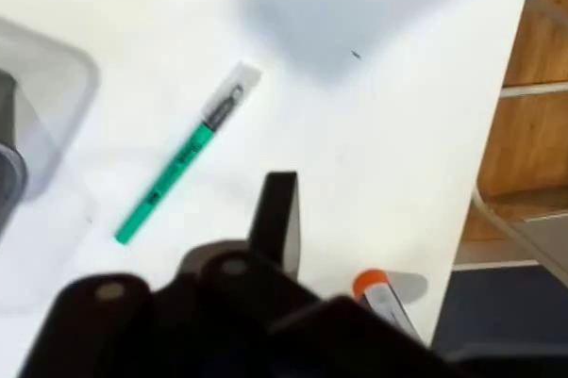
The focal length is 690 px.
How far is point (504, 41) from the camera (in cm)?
43.5
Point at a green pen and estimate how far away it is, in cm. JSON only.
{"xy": [242, 78], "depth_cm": 39.8}
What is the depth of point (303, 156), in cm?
43.2
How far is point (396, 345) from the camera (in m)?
0.090
